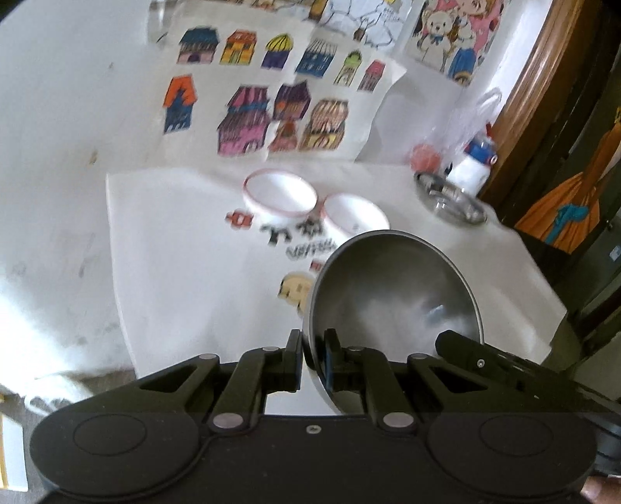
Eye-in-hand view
Is the camera more than 0.2 m away from the wall located at (120, 116)?
[a] No
[b] Yes
[b] Yes
Is the camera more than 0.13 m away from the large steel bowl located at (396, 287)?
[a] Yes
[b] No
[a] Yes
Is the camera more than 0.51 m away from point (271, 218)?
[a] Yes
[b] No
[b] No
Is the camera more than 0.3 m away from point (366, 94)?
[a] No
[b] Yes
[b] Yes
Is the camera more than 0.34 m away from point (422, 201)?
[a] Yes
[b] No
[a] Yes
Is the camera more than 0.09 m away from point (304, 396)?
[a] No
[b] Yes
[b] Yes
